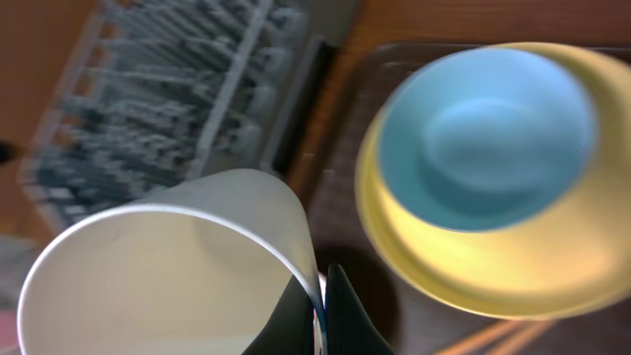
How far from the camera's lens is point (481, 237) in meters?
0.219

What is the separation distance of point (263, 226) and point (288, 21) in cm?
26.5

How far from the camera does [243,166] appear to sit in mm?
297

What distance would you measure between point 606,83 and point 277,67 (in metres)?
0.241

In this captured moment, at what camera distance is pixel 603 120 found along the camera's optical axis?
0.194 m

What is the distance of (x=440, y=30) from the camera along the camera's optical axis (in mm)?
285

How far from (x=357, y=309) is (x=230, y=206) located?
4.0 cm

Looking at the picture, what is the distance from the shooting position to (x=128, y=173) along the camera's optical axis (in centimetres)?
50.3

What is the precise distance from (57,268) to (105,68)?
62.8 centimetres

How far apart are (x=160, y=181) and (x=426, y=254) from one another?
36.7 cm

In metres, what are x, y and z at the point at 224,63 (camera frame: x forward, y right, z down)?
(0.434, -0.120, -0.153)

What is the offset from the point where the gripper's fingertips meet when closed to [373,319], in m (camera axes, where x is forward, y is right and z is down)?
(0.153, 0.047, 0.077)

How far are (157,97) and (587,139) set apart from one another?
0.547 metres

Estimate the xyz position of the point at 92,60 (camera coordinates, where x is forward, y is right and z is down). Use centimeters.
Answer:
(57.0, -39.7, -20.8)

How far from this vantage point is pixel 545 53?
21.0 cm

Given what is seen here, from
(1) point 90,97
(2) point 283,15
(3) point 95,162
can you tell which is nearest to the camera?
(2) point 283,15

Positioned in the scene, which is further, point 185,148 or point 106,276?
point 185,148

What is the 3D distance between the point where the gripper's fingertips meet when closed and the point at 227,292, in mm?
55

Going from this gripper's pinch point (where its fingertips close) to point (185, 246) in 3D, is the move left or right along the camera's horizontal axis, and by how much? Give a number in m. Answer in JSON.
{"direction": "left", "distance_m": 0.053}

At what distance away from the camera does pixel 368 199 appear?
0.260 m

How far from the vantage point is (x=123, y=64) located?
0.592 m

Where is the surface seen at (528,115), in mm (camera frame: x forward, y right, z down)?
(217, 148, -41)

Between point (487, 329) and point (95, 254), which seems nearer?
point (95, 254)

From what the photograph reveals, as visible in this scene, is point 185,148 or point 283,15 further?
point 185,148

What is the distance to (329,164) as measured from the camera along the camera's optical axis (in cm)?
31.1

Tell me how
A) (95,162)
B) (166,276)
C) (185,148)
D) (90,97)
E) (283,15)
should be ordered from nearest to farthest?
(166,276), (283,15), (185,148), (95,162), (90,97)

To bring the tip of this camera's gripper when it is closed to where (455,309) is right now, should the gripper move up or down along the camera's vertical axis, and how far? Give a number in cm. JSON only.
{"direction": "down", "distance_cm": 5.6}
